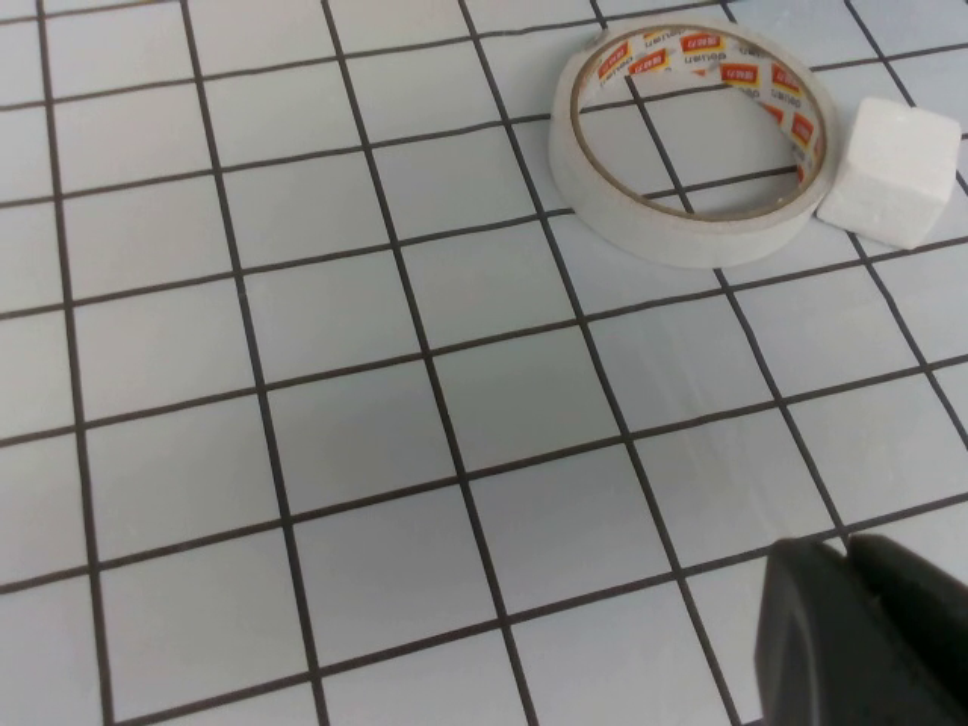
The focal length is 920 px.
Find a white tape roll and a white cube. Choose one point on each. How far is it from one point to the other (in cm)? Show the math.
White tape roll: at (688, 144), depth ≈ 35.5 cm
White cube: at (891, 147), depth ≈ 32.6 cm
Offset across the image ≈ 6.5 cm
Depth offset = 35.5 − 32.6 = 2.9 cm
Total distance = √(offset across the image² + depth offset²) = √(6.5² + 2.9²) = 7.1 cm
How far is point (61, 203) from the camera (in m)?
0.314
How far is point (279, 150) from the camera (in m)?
0.335
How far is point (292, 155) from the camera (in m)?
0.334
